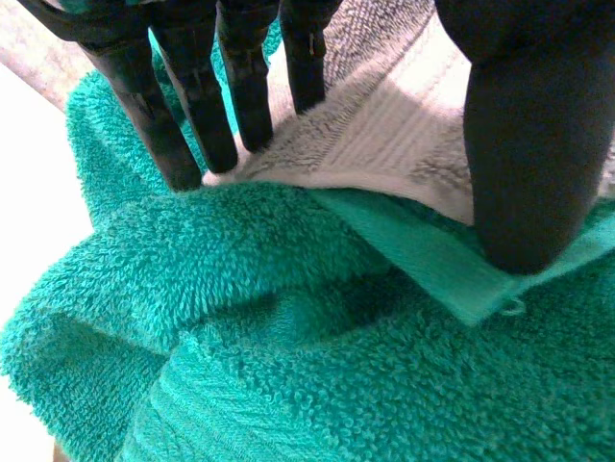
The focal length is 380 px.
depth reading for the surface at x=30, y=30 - 50.9 centimeters.
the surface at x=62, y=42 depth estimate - 52.1 centimeters.
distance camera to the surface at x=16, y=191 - 53.8 centimeters.
